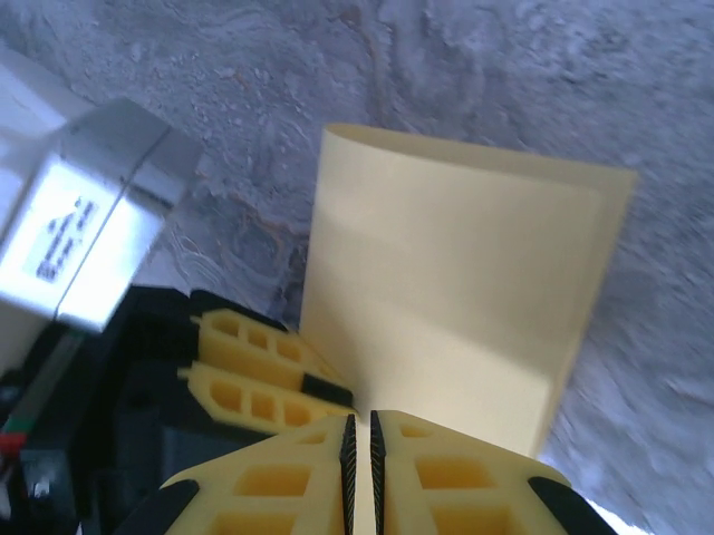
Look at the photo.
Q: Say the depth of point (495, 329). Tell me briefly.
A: Looking through the camera, point (495, 329) is about 12.9 cm away.
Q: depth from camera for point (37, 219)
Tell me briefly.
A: Along the camera's viewing axis, point (37, 219) is 8.3 cm out.
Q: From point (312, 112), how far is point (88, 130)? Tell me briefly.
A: The vector from point (312, 112) to point (88, 130) has a length of 9.6 cm.
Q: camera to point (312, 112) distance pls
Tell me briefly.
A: In camera coordinates, point (312, 112) has a depth of 16.7 cm.
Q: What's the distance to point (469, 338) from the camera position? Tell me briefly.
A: Relative to the camera, point (469, 338) sits at a depth of 13.4 cm.
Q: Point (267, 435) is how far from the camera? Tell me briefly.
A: From where the picture was taken, point (267, 435) is about 11.9 cm away.
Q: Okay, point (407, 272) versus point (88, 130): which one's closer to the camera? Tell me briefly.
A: Comparing point (407, 272) with point (88, 130), the nearer to the camera is point (88, 130).
